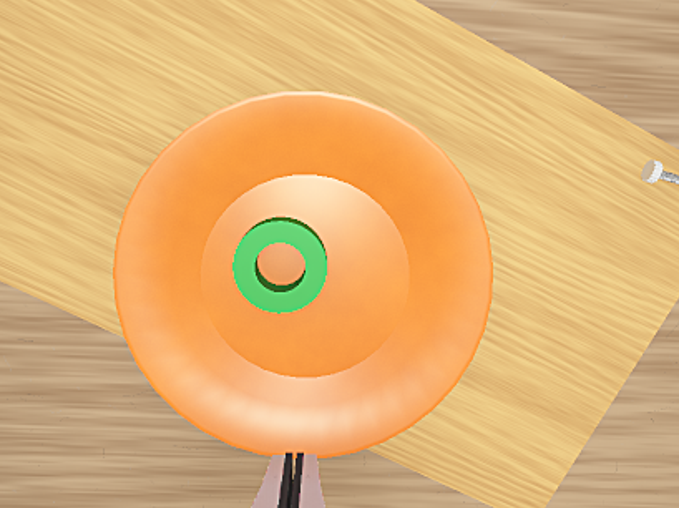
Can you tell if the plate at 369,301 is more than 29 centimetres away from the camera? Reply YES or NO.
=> YES
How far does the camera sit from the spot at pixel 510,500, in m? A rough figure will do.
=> Depth: 0.45 metres.
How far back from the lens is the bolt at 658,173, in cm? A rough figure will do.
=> That's 39 centimetres.
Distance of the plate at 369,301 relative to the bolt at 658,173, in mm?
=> Close to 202 millimetres.
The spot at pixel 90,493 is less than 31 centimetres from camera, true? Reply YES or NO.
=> NO
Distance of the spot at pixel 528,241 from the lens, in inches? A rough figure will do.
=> About 16 inches from the camera.
